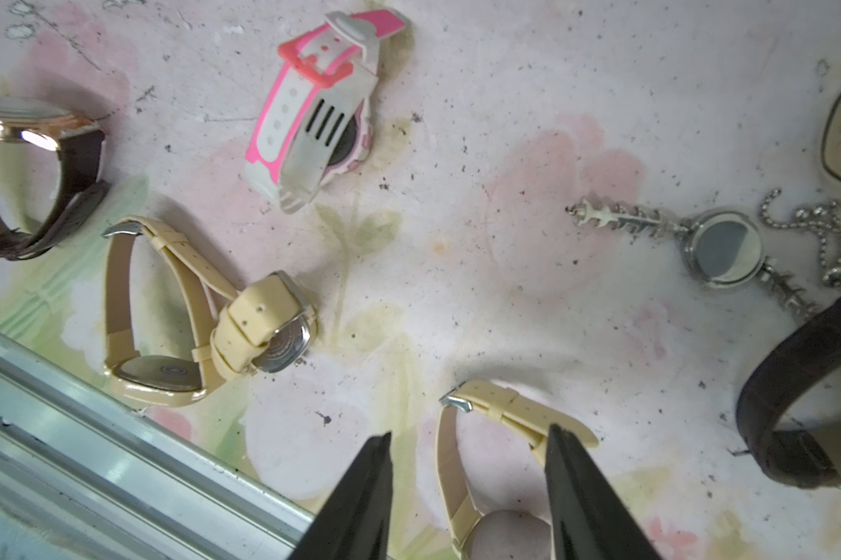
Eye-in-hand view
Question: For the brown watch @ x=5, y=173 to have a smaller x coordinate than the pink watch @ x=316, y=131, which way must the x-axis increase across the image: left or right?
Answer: right

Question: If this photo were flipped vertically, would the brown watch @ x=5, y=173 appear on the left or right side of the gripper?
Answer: left

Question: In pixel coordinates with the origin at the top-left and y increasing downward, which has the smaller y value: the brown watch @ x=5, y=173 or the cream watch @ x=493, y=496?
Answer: the brown watch

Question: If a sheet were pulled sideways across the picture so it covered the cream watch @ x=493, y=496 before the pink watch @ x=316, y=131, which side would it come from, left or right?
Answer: right

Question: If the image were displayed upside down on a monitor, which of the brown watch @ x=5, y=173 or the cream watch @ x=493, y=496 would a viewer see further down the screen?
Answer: the brown watch

